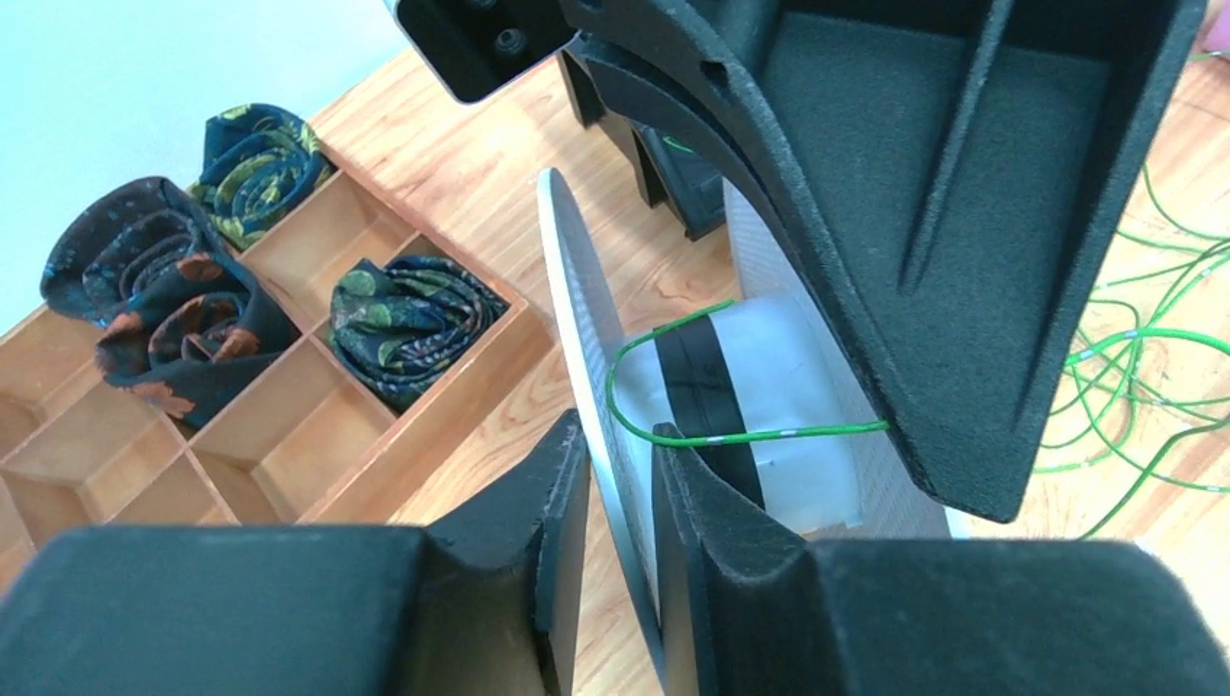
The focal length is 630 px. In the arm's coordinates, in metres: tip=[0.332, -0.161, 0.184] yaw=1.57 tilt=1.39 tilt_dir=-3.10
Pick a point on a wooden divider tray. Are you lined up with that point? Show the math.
Wooden divider tray: at (305, 456)
Where the gripper would land, going straight down: (623, 432)
Gap right in the image ≈ -0.224 m
Gap up in the image ≈ 0.064 m (as if seen from straight overhead; perspective puts the point's pixel below the landing spot)
Image right, in the arm's axes = (cos(yaw), sin(yaw)) = (cos(1.57), sin(1.57)) = (0.001, 1.000)
Image up, in the arm's axes = (-sin(yaw), cos(yaw)) = (-1.000, 0.001)
Move = gap right × image right + gap up × image up = -0.224 × (0.001, 1.000) + 0.064 × (-1.000, 0.001) = (-0.064, -0.224) m
Target = tip + move = (0.332, -0.161) + (-0.064, -0.224) = (0.268, -0.385) m
Length of the move = √((-0.064)² + (-0.224)²) = 0.233 m
Lined up (within 0.02 m)? 0.233 ≥ 0.02, so no
